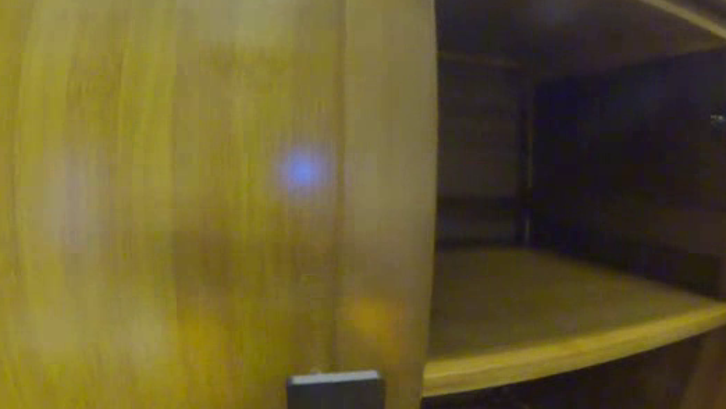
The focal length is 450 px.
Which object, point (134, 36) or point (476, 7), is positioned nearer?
point (134, 36)

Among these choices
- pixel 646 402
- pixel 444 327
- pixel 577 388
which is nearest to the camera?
pixel 444 327

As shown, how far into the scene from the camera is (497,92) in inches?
22.58

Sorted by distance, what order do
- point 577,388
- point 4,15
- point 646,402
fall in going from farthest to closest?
point 577,388
point 646,402
point 4,15

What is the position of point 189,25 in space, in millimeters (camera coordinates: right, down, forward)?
(-58, -72, 135)

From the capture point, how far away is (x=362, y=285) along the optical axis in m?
0.160

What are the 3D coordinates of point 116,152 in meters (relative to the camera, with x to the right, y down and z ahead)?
(-0.082, -0.021, 0.132)

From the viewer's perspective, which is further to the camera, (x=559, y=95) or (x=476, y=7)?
(x=559, y=95)

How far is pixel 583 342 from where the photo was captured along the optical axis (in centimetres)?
21.9

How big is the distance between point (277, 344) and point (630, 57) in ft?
1.296

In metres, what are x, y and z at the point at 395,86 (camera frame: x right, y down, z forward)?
(0.012, -0.049, 0.157)

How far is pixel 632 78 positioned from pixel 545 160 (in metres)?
0.198

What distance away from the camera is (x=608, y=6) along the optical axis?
0.224 m

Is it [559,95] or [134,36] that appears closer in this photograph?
[134,36]

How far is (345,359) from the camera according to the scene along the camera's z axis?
161 millimetres

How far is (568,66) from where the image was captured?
429 millimetres

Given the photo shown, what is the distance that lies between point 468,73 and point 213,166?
49.3cm

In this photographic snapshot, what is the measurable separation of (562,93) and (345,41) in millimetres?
442

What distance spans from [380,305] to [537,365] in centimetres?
10.5

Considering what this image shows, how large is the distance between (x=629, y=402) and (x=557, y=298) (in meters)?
0.211

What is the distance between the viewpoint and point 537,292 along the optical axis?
13.04 inches

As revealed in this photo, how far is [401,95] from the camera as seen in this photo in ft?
0.518

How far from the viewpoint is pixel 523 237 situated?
595mm
